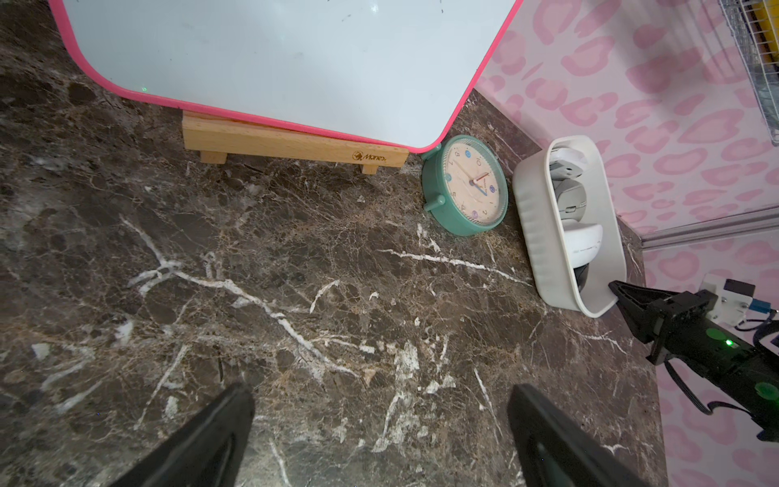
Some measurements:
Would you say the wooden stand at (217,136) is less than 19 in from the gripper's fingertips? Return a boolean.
true
